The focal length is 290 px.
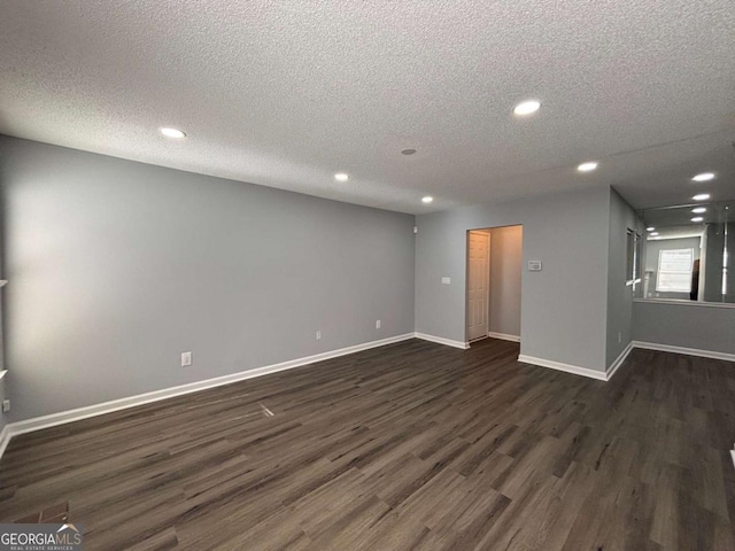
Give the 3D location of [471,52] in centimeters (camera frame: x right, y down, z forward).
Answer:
(52, -111, 145)

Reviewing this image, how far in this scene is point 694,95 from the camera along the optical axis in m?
1.80

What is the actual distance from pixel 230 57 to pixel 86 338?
2.93 meters

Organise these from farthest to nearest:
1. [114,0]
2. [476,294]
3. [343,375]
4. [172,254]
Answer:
1. [476,294]
2. [343,375]
3. [172,254]
4. [114,0]

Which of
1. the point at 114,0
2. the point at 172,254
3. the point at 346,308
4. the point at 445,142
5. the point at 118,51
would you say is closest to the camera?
the point at 114,0

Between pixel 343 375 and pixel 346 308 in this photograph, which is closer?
pixel 343 375

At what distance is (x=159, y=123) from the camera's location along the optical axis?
223 centimetres

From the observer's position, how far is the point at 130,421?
2.76 metres

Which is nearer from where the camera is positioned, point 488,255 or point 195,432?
point 195,432

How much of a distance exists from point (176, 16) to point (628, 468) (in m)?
3.85

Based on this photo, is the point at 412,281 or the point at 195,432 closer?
the point at 195,432

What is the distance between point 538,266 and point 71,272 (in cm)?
558

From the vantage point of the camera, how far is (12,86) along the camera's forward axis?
1.78 metres

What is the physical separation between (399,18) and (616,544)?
2818mm

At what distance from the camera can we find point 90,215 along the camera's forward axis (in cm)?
280

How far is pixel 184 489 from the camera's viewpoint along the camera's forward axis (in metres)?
1.94

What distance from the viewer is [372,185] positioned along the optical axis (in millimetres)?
3852

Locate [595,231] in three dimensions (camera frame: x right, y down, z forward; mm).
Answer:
(3003, -582, 3844)

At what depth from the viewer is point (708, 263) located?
16.5ft

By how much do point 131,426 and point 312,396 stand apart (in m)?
1.68

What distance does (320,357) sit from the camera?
181 inches

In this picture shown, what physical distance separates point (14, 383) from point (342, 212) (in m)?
4.04

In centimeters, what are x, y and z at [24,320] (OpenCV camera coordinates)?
(-299, 40, 255)
